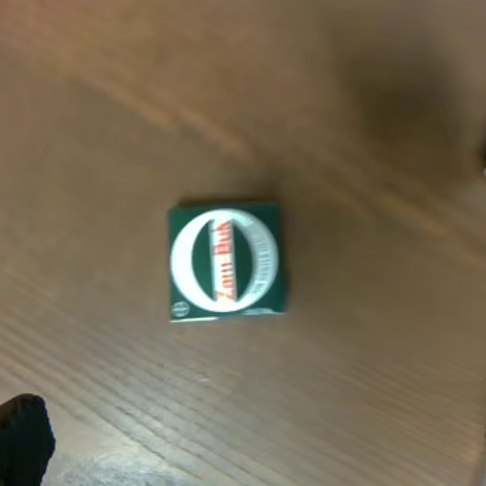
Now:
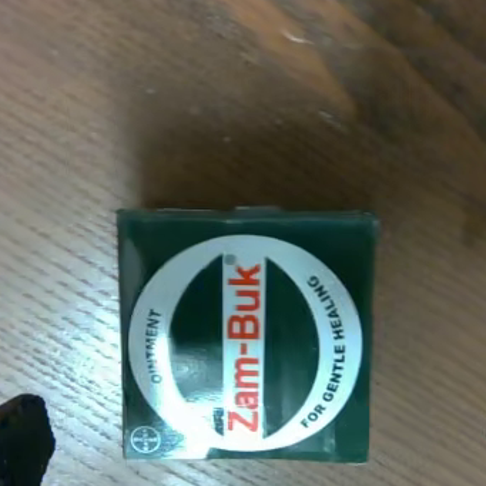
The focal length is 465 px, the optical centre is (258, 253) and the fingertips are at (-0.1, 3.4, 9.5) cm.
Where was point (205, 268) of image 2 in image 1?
[204, 225]
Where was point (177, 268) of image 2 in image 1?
[191, 227]
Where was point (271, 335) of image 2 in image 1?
[235, 251]
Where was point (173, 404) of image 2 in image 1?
[192, 289]
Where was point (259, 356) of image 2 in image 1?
[232, 261]
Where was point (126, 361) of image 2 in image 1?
[170, 271]
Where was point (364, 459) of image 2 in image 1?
[284, 310]
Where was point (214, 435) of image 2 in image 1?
[212, 303]
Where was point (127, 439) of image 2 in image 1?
[172, 310]
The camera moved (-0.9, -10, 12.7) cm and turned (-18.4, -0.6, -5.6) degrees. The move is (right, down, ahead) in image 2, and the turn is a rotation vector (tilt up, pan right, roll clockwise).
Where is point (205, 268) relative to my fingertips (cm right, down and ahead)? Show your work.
Same point in image 1: (204, 225)
Lens distortion: small
With the camera's turn undone = (204, 225) rotated by (18.4, 0.6, 5.6) degrees = (216, 61)
Parallax in y = 61 - 268 = -207 px
Pixels from centre = 61 - 253 = -192 px
Depth = (focal length * move down - pixels from centre * move ahead) / parallax = (465 * (-10) - (-192) * 12.7) / (-207) = (-4650 - (-2438.4)) / (-207) = -2211.6 / (-207) = 10.7 cm
Right of the camera = (x - centre x) * depth / focal length = (205 - 258) * 10.7 / 465 = -1.2 cm
Down from the camera = (y - centre y) * depth / focal length = (268 - 253) * 10.7 / 465 = 0.3 cm
From the fingertips = (right, down, depth) - fingertips = (-1.2, 0.3, 10.7) - (-0.1, 3.4, 9.5) = (-1.1, -3.1, 1.2) cm
Would the fingertips close on that exact spot? no
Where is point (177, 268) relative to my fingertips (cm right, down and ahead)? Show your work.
Same point in image 1: (191, 227)
Lens distortion: small
With the camera's turn undone = (191, 227) rotated by (18.4, 0.6, 5.6) degrees = (202, 62)
Parallax in y = 62 - 268 = -206 px
Pixels from centre = 62 - 253 = -191 px
Depth = (focal length * move down - pixels from centre * move ahead) / parallax = (465 * (-10) - (-191) * 12.7) / (-206) = (-4650 - (-2425.7)) / (-206) = -2224.3 / (-206) = 10.8 cm
Right of the camera = (x - centre x) * depth / focal length = (177 - 258) * 10.8 / 465 = -1.9 cm
Down from the camera = (y - centre y) * depth / focal length = (268 - 253) * 10.8 / 465 = 0.3 cm
From the fingertips = (right, down, depth) - fingertips = (-1.9, 0.3, 10.8) - (-0.1, 3.4, 9.5) = (-1.8, -3.1, 1.3) cm
Would the fingertips close on that exact spot? no
